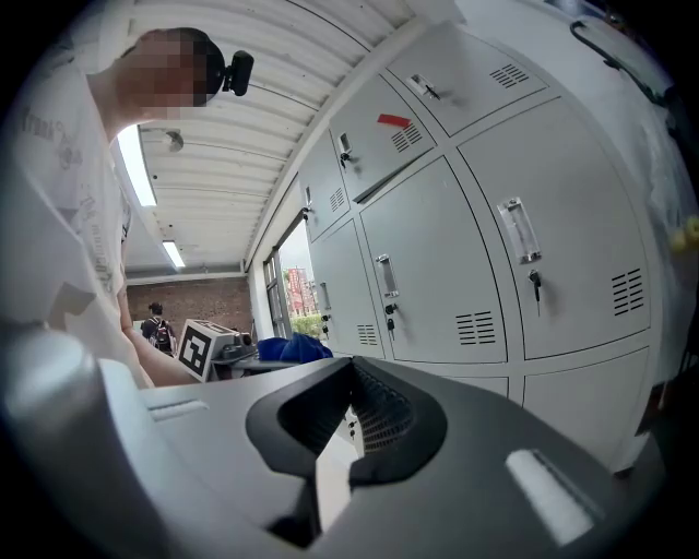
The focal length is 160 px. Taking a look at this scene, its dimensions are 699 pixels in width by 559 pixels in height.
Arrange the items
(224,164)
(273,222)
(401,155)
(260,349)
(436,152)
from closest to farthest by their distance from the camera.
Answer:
(260,349) → (436,152) → (401,155) → (224,164) → (273,222)

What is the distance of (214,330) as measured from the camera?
0.183 m

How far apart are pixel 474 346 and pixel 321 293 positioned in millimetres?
513

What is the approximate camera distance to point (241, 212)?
2.397 m

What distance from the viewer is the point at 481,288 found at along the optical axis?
0.245m

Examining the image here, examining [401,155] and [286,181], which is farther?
[286,181]

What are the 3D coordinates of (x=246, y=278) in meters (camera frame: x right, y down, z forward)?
(-2.769, 0.028, 3.949)

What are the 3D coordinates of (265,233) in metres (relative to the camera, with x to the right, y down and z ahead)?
(-1.634, -0.863, 2.917)

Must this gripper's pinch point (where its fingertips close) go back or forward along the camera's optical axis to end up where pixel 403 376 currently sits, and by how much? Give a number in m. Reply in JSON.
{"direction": "back", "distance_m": 0.030}

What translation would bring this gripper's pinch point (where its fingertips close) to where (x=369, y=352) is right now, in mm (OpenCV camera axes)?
(62, 164, 350)

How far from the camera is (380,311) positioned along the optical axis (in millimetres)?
420

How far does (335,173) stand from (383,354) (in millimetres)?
603

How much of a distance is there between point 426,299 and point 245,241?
405.8cm

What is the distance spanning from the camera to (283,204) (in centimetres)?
223.2

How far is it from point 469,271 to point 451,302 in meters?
0.068

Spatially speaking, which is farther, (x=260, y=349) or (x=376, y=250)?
(x=376, y=250)

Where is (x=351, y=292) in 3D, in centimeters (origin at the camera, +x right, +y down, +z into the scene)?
(0.1, 4.3, 50.0)

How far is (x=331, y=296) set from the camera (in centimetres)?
57.7

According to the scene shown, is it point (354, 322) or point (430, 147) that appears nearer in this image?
point (430, 147)

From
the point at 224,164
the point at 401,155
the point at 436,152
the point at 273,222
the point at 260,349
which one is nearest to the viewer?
the point at 260,349

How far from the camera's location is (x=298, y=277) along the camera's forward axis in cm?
263.1

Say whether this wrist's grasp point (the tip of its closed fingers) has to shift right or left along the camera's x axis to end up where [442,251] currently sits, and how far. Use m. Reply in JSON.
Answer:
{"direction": "right", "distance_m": 0.185}

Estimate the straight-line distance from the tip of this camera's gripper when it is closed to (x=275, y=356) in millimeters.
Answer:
139

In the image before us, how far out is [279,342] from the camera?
0.211 metres

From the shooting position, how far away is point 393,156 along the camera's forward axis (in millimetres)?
342

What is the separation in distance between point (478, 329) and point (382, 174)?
401 mm

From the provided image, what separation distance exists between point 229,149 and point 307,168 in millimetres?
1517
